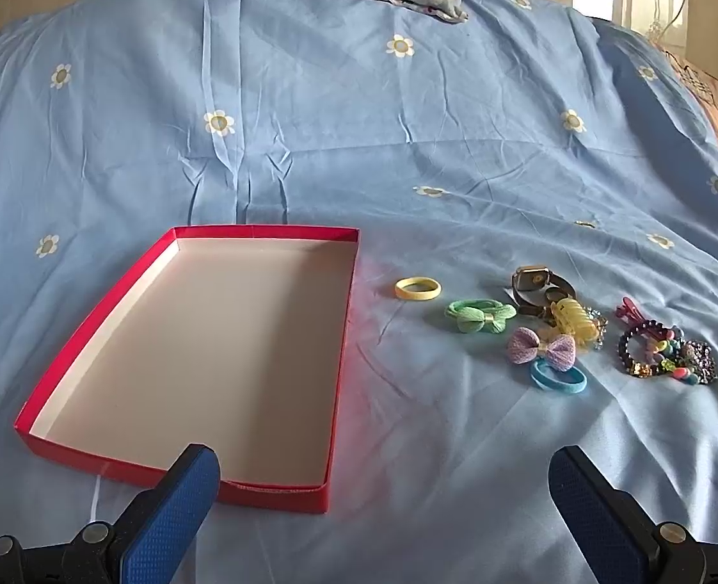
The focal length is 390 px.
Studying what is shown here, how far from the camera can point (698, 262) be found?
0.378 metres

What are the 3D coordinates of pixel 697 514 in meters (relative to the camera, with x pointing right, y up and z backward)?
(0.182, -0.114, -0.127)

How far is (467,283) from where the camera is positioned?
35.0 cm

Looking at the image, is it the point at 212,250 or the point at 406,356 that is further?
the point at 212,250

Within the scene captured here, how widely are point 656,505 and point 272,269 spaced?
14.25 inches

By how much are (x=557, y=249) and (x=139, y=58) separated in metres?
0.642

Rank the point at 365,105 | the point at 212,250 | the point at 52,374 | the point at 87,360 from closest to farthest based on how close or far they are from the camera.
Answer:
the point at 52,374
the point at 87,360
the point at 212,250
the point at 365,105

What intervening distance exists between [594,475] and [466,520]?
0.107m

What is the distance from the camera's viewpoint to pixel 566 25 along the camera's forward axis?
610mm

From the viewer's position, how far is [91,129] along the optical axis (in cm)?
48.2

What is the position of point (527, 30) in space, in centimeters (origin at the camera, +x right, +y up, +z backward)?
(30.9, 51.9, -59.1)

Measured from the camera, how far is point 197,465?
0.090 m

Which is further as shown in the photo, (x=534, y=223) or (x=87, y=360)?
(x=534, y=223)

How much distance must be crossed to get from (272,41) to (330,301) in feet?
1.560

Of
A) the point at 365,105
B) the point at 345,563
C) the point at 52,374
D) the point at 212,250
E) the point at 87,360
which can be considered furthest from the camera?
the point at 365,105

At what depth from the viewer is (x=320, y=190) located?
52.6cm

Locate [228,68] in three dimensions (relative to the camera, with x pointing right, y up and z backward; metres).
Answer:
(-0.205, 0.350, -0.520)

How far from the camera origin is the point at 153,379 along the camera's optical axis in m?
0.252

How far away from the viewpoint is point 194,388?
0.247 meters

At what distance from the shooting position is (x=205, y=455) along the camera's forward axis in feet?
0.311

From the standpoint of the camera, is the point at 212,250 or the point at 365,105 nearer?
the point at 212,250

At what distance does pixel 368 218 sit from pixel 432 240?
0.082 m

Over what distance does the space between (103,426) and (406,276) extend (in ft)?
0.931
